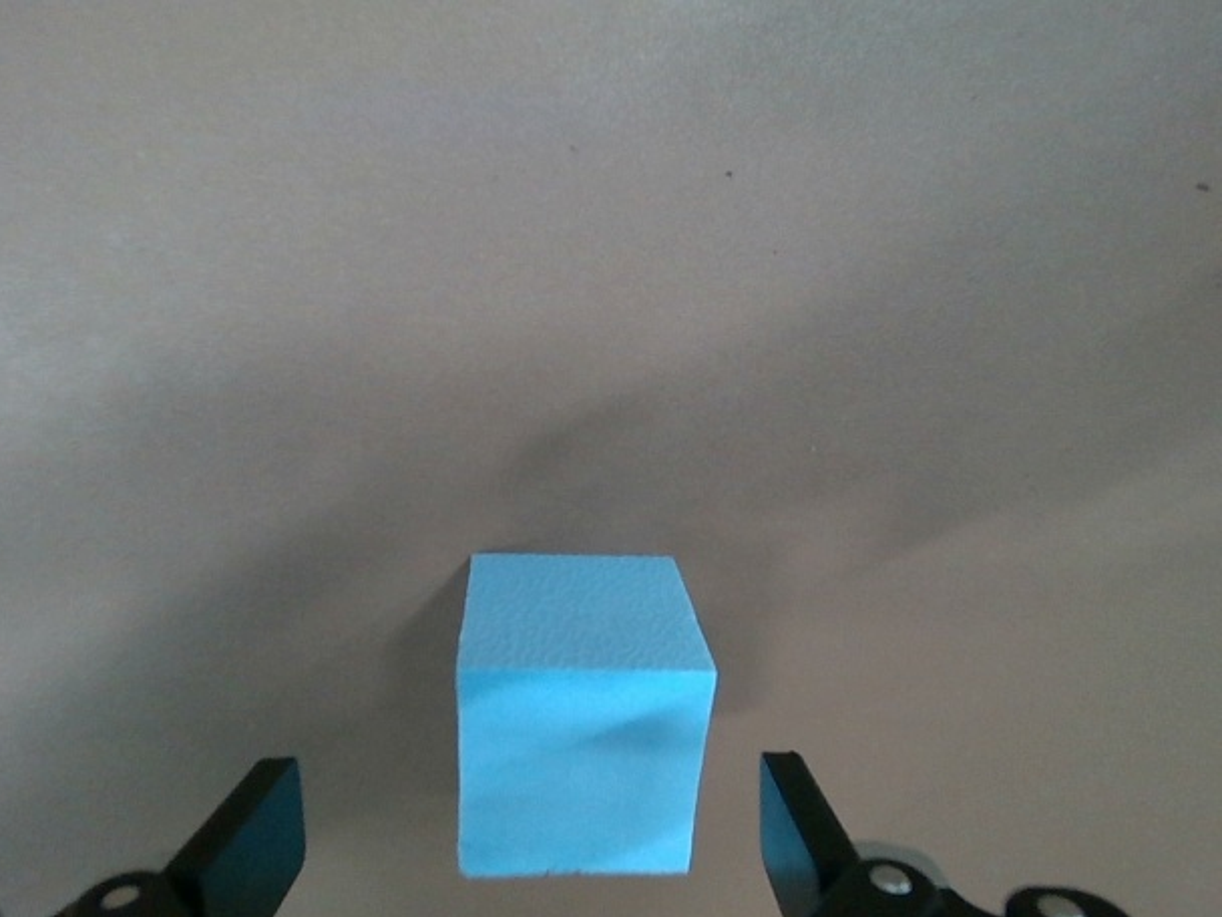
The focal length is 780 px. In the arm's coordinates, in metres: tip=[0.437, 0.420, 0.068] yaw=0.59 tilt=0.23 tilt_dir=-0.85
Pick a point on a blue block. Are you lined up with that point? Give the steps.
Blue block: at (579, 714)
Spot straight below the gripper: (533, 754)
Error right in the picture ≈ 0.010 m
Error up in the picture ≈ 0.010 m
Picture right, in the arm's axes = (cos(yaw), sin(yaw)) = (cos(0.59), sin(0.59)) = (0.831, 0.556)
Picture up, in the arm's axes = (-sin(yaw), cos(yaw)) = (-0.556, 0.831)
Move = error right × picture right + error up × picture up = 0.010 × (0.831, 0.556) + 0.010 × (-0.556, 0.831) = (0.003, 0.014) m
Target = tip + move = (0.437, 0.420) + (0.003, 0.014) = (0.440, 0.434) m
Distance to move = √(0.003² + 0.014²) = 0.014 m
Lined up (within 0.02 m)? 0.014 < 0.02, so yes
